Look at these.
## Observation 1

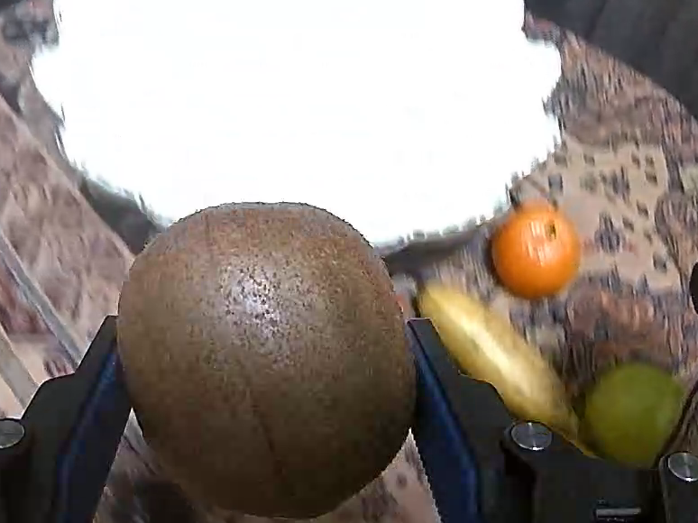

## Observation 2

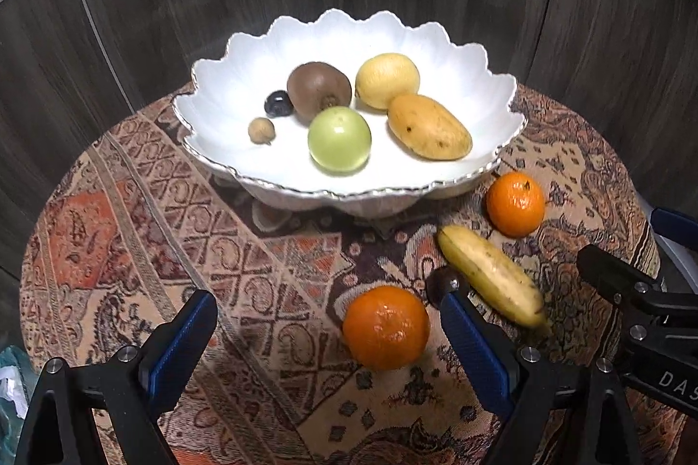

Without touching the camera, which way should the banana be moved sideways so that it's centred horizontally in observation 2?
left

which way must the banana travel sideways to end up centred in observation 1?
left

